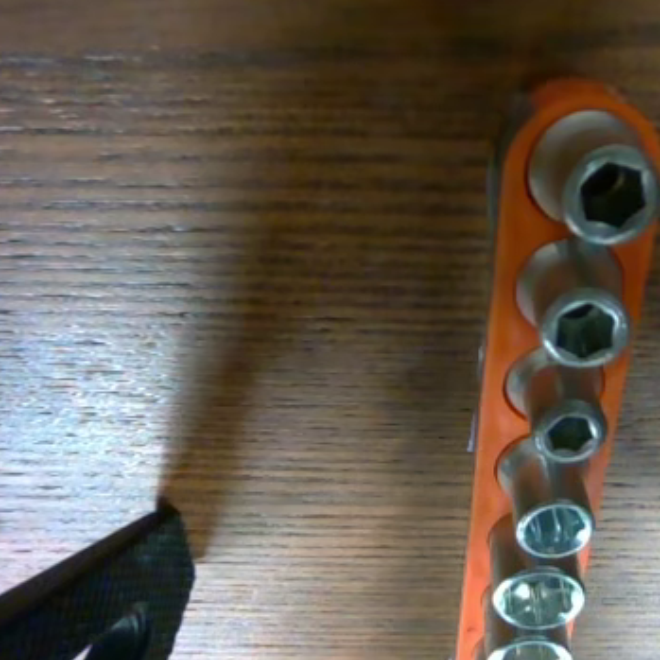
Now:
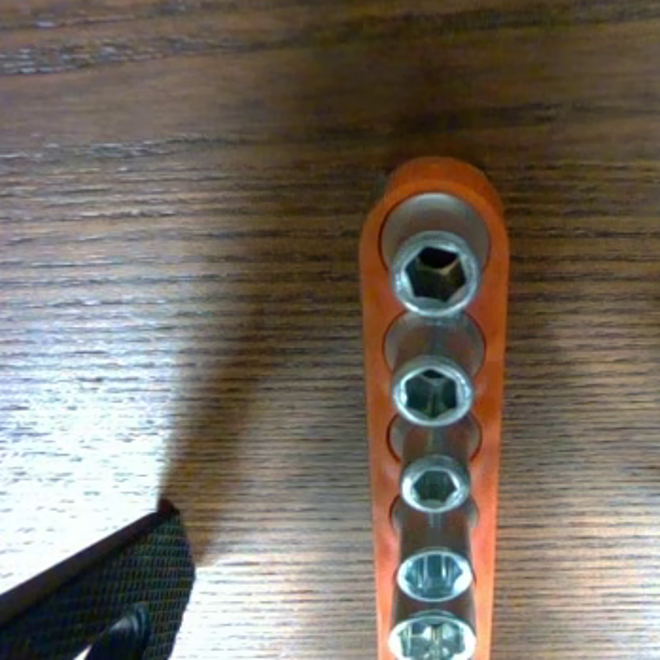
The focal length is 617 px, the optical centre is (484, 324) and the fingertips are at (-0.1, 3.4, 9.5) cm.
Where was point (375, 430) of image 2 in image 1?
[493, 379]
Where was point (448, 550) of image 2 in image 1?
[572, 503]
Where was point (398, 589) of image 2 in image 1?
[507, 545]
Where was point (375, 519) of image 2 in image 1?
[476, 478]
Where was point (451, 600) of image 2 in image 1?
[567, 556]
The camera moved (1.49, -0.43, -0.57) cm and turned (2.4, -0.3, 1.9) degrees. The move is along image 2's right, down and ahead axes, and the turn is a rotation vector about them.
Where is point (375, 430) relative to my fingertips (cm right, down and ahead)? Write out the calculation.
In image 1: (493, 379)
Lens distortion: small
Corrected for the turn = (493, 379) rotated by (-2.4, 0.3, -1.9) degrees = (499, 405)
Disparity in x = 499 − 375 = 124 px
Pixels from centre = 499 − 484 = 15 px
Depth = (focal length × move right − pixels from centre × move ahead) ÷ disparity = (617 × 1.49 − 15 × (-0.57)) ÷ 124 = (919.33 − (-8.55)) ÷ 124 = 927.88 ÷ 124 = 7.5 cm
Right of the camera = (x − centre x) × depth ÷ focal length = (375 − 484) × 7.5 ÷ 617 = -1.3 cm
Down from the camera = (y − centre y) × depth ÷ focal length = (430 − 324) × 7.5 ÷ 617 = 1.3 cm
Offset = (right, down, depth) − fingertips = (-1.3, 1.3, 7.5) − (-0.1, 3.4, 9.5) = (-1.2, -2.1, -2.0) cm
Is that point where the fingertips would close? no
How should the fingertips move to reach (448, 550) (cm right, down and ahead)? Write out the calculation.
In image 1: (572, 503)
Lens distortion: small
Corrected for the turn = (572, 503) rotated by (-2.4, 0.3, -1.9) degrees = (583, 528)
Disparity in x = 583 − 448 = 135 px
Pixels from centre = 583 − 484 = 99 px
Depth = (focal length × move right − pixels from centre × move ahead) ÷ disparity = (617 × 1.49 − 99 × (-0.57)) ÷ 135 = (919.33 − (-56.43)) ÷ 135 = 975.76 ÷ 135 = 7.2 cm
Right of the camera = (x − centre x) × depth ÷ focal length = (448 − 484) × 7.2 ÷ 617 = -0.4 cm
Down from the camera = (y − centre y) × depth ÷ focal length = (550 − 324) × 7.2 ÷ 617 = 2.6 cm
Offset = (right, down, depth) − fingertips = (-0.4, 2.6, 7.2) − (-0.1, 3.4, 9.5) = (-0.3, -0.8, -2.3) cm
Is that point where the fingertips would close? maybe
